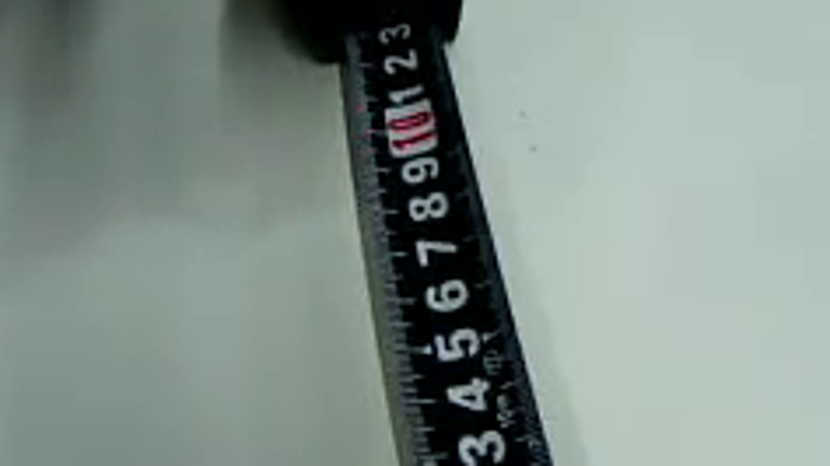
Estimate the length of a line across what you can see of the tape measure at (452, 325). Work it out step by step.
Physical span ~ 2.4 cm
Edge pixels: (380, 345), (509, 311)
Span in the image = sqrt((509 - 380)**2 + (345 - 311)**2) = 133 px
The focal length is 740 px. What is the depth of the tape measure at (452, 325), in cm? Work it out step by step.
Distance = focal length * physical span / span in the image = 740 * 2.4 / 133 = 13.4 cm
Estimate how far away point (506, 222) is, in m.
0.158
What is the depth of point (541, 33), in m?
0.184
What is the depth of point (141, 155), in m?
0.171
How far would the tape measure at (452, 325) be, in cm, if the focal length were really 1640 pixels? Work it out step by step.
Distance = focal length * physical span / span in the image = 1640 * 2.4 / 133 = 29.6 cm
